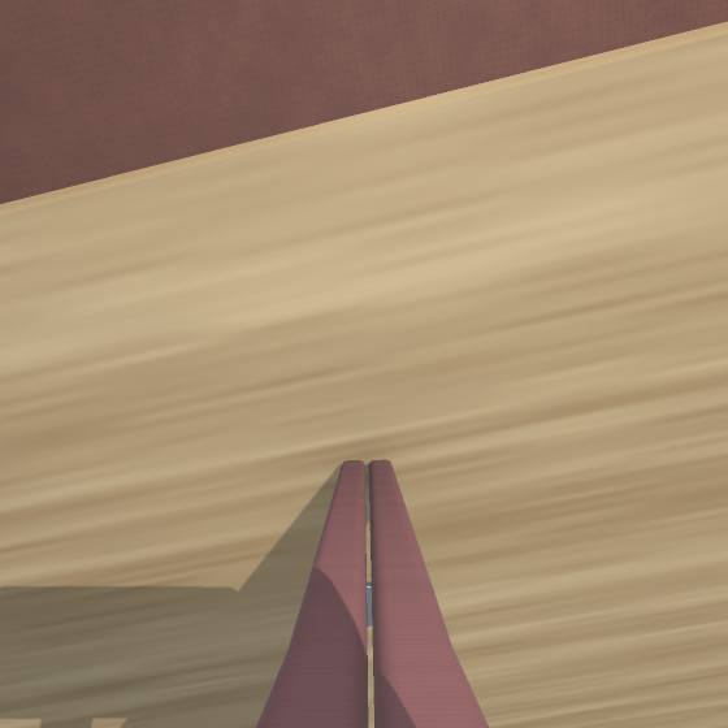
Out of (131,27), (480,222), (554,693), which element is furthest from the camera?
(131,27)

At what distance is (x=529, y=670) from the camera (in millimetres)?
156

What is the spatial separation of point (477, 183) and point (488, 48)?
783 mm

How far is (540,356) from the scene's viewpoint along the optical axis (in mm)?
107

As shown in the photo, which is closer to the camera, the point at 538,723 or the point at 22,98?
the point at 538,723

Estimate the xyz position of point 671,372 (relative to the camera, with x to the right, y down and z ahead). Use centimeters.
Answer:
(7.4, 0.2, 10.9)

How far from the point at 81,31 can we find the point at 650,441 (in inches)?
36.02

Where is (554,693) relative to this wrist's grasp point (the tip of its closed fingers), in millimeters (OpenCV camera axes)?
(67, 89, 44)

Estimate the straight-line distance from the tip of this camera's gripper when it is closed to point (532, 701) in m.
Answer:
0.119

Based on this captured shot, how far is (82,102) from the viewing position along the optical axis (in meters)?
0.721

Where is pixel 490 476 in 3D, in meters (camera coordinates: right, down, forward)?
(0.034, 0.030, 0.121)

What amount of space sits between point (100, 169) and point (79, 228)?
2.715 ft

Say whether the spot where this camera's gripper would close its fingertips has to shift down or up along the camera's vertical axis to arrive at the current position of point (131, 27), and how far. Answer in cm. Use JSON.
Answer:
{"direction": "up", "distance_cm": 53.2}

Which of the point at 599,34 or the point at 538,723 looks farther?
the point at 599,34

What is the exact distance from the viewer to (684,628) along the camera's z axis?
0.488ft

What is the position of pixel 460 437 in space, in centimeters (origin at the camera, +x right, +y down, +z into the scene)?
(2.5, 1.9, 11.5)

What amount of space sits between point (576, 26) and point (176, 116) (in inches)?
25.19

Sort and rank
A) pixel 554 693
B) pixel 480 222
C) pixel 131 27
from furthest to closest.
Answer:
1. pixel 131 27
2. pixel 554 693
3. pixel 480 222

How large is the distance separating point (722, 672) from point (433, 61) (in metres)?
0.801

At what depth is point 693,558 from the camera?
0.136 meters

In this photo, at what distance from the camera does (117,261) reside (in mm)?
95

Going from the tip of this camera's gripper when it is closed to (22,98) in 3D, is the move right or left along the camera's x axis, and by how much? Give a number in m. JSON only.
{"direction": "left", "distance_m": 0.538}

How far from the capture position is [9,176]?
0.762 metres

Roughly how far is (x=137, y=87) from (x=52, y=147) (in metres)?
0.176

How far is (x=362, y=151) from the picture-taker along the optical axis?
0.087 meters

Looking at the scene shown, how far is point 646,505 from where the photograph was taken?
0.415ft
